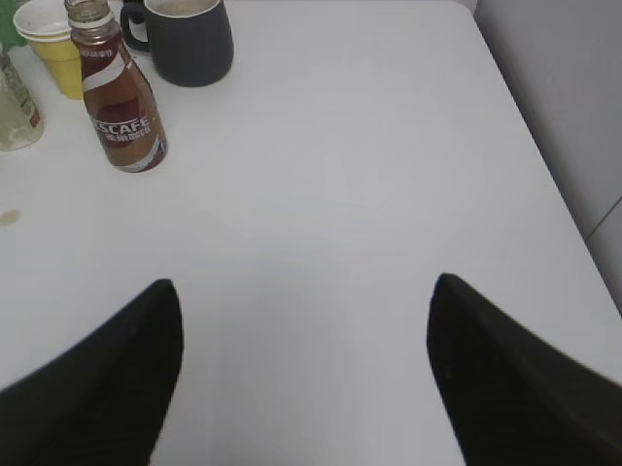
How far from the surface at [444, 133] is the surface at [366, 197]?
0.122 meters

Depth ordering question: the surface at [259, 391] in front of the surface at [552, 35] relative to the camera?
Yes

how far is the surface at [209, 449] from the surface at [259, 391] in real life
0.047 meters

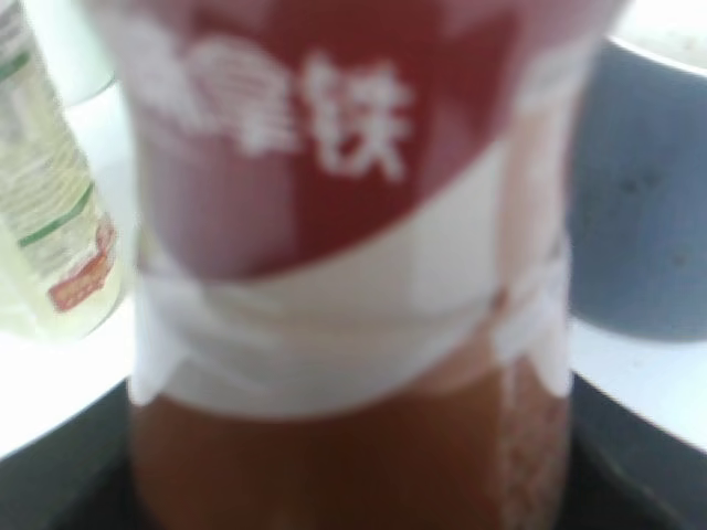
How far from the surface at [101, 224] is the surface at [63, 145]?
0.026 meters

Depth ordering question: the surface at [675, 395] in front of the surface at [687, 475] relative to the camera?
No

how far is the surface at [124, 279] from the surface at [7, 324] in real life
0.040 meters

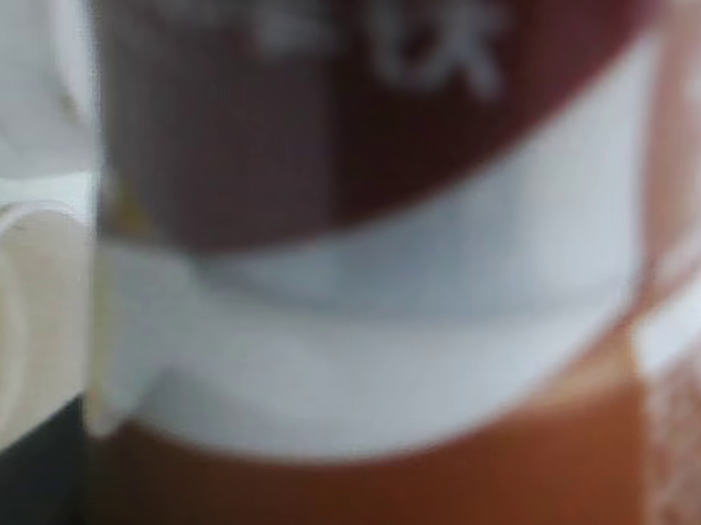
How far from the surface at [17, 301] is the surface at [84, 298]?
0.017 meters

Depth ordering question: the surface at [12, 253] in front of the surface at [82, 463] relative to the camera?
No

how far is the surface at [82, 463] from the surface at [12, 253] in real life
0.155 meters

